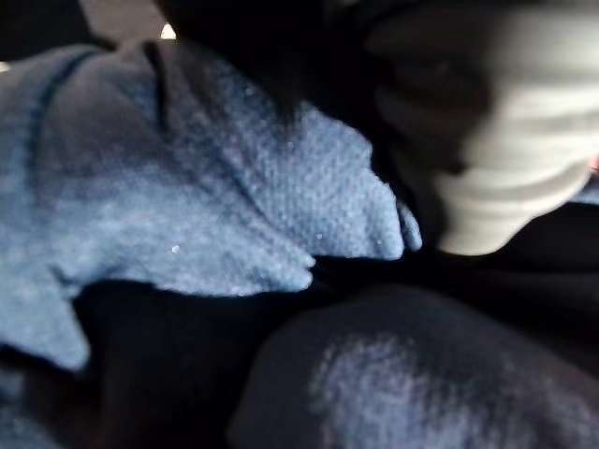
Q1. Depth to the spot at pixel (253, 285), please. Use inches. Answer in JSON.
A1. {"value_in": 2.6}

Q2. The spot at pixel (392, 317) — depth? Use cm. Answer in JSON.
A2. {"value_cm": 6.7}

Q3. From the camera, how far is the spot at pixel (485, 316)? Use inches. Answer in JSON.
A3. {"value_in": 2.9}

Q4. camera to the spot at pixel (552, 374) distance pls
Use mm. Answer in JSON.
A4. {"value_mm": 62}

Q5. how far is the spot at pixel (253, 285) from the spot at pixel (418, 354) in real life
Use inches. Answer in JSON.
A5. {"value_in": 1.5}

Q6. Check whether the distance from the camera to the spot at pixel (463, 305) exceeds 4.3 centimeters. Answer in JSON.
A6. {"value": true}

